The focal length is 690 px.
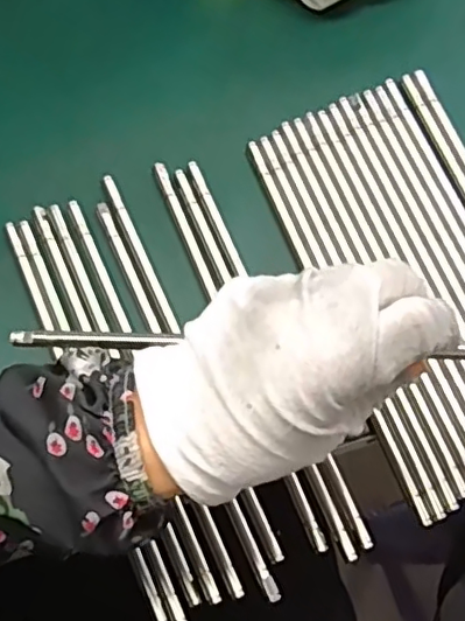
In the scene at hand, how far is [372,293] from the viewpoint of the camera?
0.244 m

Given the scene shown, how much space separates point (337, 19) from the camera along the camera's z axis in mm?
466

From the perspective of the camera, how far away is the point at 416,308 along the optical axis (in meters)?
0.237

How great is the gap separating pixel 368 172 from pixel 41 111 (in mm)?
210

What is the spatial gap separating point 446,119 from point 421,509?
0.238 m

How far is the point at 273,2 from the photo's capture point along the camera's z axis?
1.562ft

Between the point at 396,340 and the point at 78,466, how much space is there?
11.8 centimetres

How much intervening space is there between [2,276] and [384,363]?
26.4 centimetres

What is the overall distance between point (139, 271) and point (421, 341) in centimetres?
21.0

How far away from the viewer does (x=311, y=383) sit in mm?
232

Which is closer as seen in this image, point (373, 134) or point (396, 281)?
point (396, 281)

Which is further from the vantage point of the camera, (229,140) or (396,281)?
(229,140)

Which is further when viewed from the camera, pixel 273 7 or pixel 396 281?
pixel 273 7

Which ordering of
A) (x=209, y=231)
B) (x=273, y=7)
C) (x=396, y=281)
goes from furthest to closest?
(x=273, y=7), (x=209, y=231), (x=396, y=281)

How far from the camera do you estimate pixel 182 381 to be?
0.840 feet

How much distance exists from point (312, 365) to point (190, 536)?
150mm

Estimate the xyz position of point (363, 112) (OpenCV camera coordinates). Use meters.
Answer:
(0.081, -0.120, 0.433)

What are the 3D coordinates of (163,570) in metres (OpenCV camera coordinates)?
(-0.033, 0.128, 0.334)

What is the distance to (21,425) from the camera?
0.253m

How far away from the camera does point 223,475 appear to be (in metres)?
0.249

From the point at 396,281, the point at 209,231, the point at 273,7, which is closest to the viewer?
the point at 396,281

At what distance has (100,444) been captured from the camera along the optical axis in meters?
0.247

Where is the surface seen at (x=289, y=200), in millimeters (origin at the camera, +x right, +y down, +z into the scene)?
(35, -64, 416)
